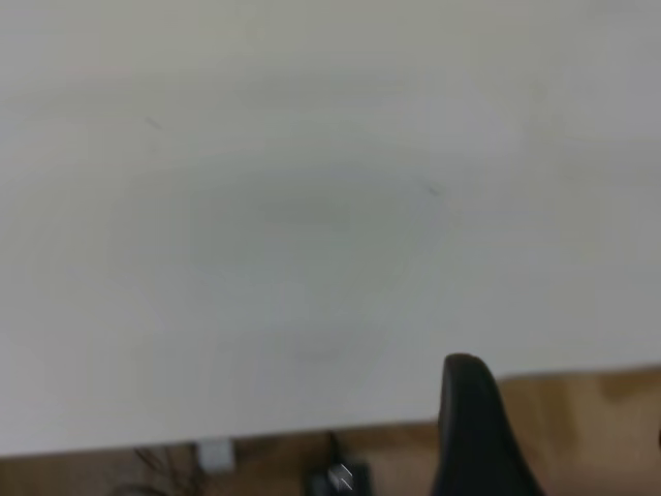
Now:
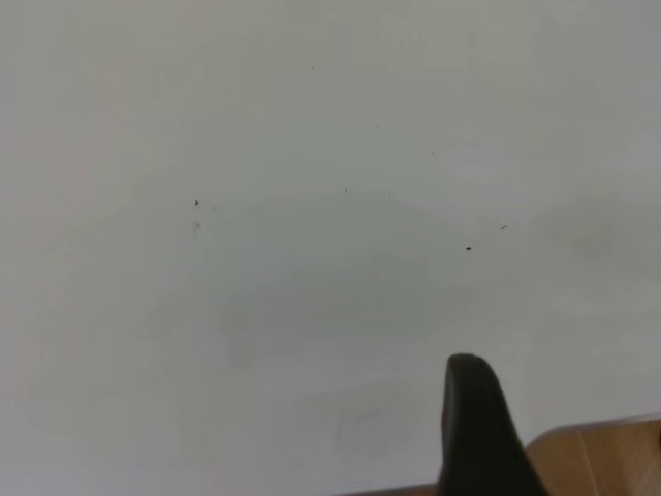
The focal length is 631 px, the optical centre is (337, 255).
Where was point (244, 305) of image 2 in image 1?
[197, 231]
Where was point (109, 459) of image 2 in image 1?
[56, 379]
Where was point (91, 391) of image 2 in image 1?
[36, 310]
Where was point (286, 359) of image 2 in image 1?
[238, 289]
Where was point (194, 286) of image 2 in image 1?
[145, 208]
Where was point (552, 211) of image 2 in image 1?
[514, 153]
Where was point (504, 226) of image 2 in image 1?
[466, 166]
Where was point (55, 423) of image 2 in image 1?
out of view
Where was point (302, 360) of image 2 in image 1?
[254, 291]
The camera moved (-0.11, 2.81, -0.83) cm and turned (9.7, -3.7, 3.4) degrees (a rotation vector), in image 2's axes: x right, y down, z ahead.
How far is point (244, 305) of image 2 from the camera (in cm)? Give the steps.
Same point in image 1: (197, 231)
Lens distortion: small
With the camera's turn undone = (197, 231) rotated by (-9.7, 3.7, -3.4) degrees = (240, 345)
Shift in y = 345 - 305 = 40 px
Pixels from centre = 345 - 255 = 90 px
Depth = (focal length * move down - pixels from centre * move ahead) / shift = (631 * 2.81 - 90 * (-0.83)) / 40 = (1773.11 - (-74.7)) / 40 = 1847.81 / 40 = 46.2 cm
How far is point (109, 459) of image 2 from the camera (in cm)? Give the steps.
Same point in image 1: (56, 379)
Lens distortion: small
With the camera's turn undone = (56, 379) rotated by (-9.7, 3.7, -3.4) degrees = (102, 506)
Shift in y = 506 - 459 = 47 px
Pixels from centre = 506 - 255 = 251 px
Depth = (focal length * move down - pixels from centre * move ahead) / shift = (631 * 2.81 - 251 * (-0.83)) / 47 = (1773.11 - (-208.33)) / 47 = 1981.44 / 47 = 42.2 cm
